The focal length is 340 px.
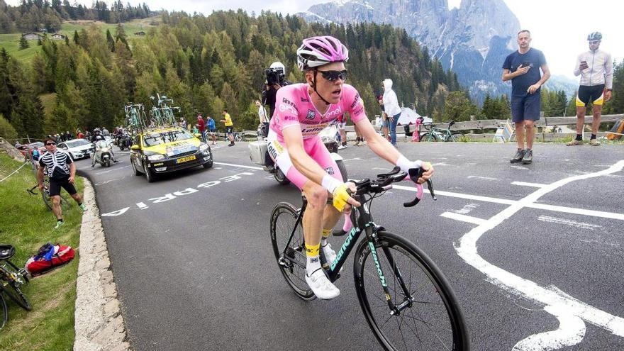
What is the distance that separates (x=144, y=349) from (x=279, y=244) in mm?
1548

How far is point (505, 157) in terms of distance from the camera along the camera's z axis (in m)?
7.80

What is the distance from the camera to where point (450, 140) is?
1534 cm

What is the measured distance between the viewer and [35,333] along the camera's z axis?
3688 millimetres

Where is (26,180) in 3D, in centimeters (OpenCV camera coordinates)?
(-1230, 21, 1477)

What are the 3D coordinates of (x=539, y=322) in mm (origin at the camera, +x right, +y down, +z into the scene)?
(1618, 1047, 2434)

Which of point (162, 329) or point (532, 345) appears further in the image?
point (162, 329)

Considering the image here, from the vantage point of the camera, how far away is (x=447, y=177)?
682 cm

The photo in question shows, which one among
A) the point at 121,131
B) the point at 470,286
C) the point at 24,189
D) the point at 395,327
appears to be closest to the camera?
the point at 395,327

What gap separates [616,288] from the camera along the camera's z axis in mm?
2646

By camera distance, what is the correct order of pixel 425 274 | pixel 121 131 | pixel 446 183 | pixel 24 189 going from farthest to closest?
1. pixel 121 131
2. pixel 24 189
3. pixel 446 183
4. pixel 425 274

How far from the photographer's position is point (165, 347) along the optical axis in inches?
116

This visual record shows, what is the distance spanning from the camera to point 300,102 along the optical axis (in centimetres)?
293

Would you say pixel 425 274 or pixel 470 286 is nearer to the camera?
pixel 425 274

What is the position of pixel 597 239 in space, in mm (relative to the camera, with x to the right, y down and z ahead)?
(2847, 637, 3420)

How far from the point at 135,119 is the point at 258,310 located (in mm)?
29122

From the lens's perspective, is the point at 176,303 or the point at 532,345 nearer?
the point at 532,345

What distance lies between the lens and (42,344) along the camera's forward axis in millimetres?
3402

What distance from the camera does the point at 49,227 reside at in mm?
8312

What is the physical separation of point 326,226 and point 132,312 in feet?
7.53

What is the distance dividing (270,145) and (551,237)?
3.13 m

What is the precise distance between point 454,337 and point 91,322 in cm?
346

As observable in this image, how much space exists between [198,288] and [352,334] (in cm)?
202
